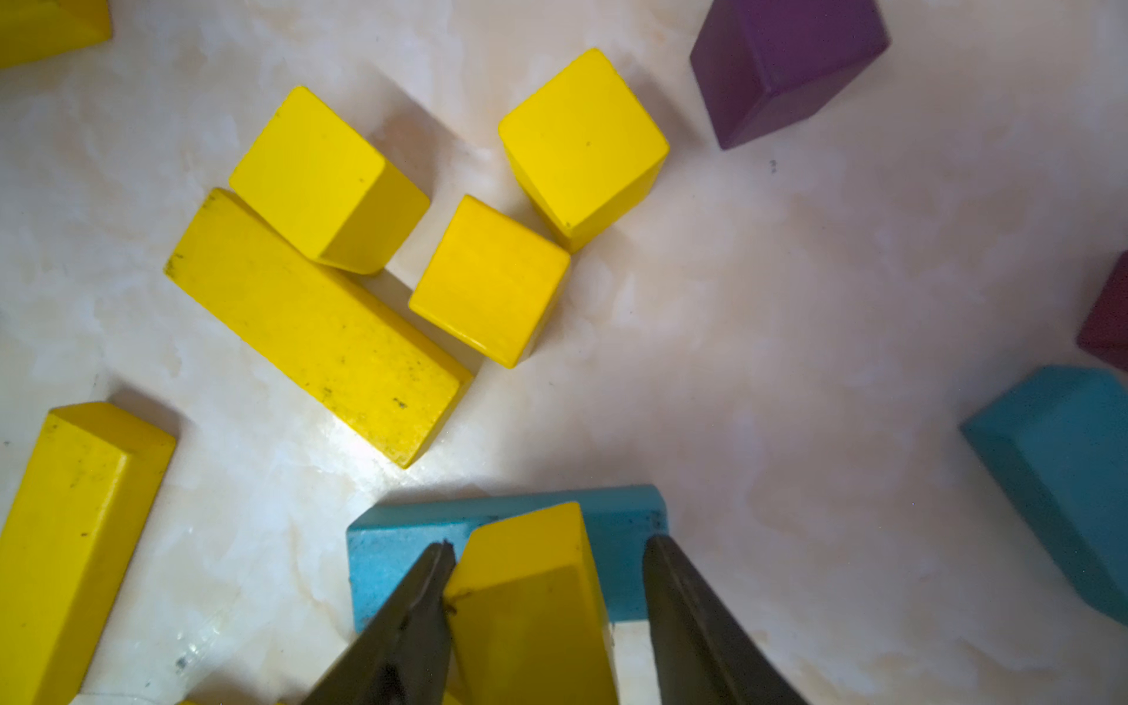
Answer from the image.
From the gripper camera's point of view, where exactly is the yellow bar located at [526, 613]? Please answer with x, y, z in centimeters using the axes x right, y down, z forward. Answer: [-0.5, 5.1, 7.8]
